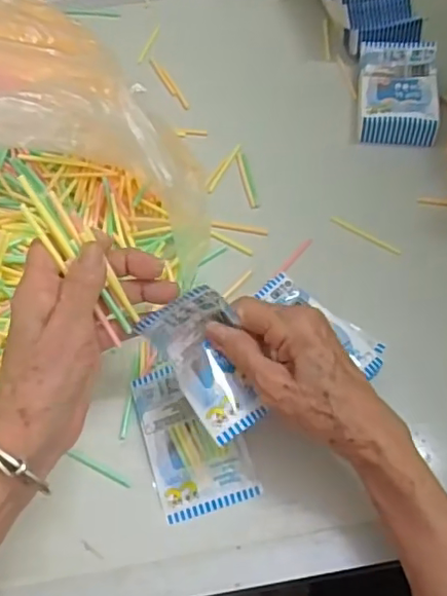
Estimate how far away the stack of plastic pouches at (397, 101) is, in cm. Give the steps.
Edge pixels: (397, 43), (397, 146)
Actual size ≈ 9.6 cm
Size in pixels = 146 − 43 = 103 px
Focal length ≈ 590 px
Distance = focal length × actual size / size in pixels = 590 × 9.6 / 103 = 55.0 cm
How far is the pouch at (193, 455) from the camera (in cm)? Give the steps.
Edge pixels: (160, 364), (212, 512)
Actual size ≈ 11.0 cm
Size in pixels = √((212 − 160)² + (512 − 364)²) = 157 px
Distance = focal length × actual size / size in pixels = 590 × 11.0 / 157 = 41.3 cm
